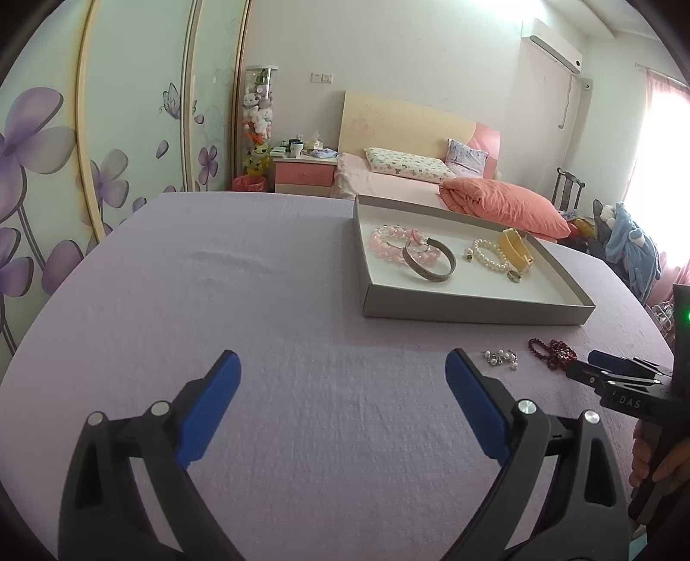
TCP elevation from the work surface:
5.2 cm
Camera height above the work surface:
15.9 cm
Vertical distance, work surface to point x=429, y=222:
1.7 cm
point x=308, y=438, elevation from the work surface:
0.0 cm
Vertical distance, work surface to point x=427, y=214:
2.5 cm
